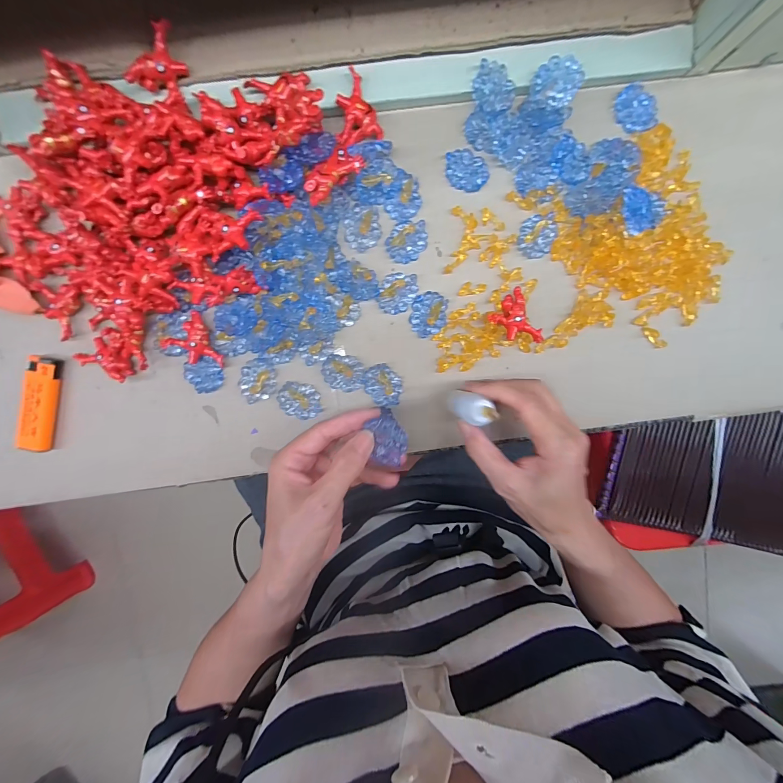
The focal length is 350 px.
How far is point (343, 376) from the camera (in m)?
0.30
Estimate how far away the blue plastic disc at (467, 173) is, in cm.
29.0
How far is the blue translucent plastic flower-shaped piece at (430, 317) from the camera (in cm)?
29.9
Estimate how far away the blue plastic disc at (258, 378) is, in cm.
30.1
